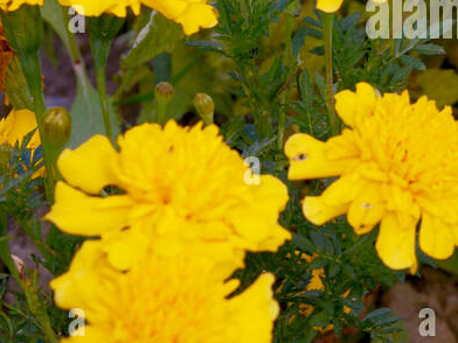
Measured end to end, the yellow marigold flower @ (167, 195) is approximately 7.4 centimetres.
The depth at the yellow marigold flower @ (167, 195) is 63.9 centimetres.
